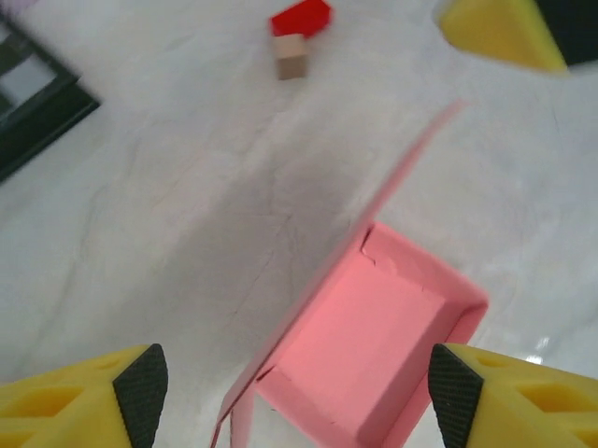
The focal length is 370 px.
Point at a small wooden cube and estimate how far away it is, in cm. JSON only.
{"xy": [290, 47], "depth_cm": 36.6}
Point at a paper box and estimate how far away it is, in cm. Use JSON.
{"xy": [341, 369], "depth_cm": 29.0}
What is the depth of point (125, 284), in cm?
32.0
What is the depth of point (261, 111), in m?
0.377
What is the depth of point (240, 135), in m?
0.368
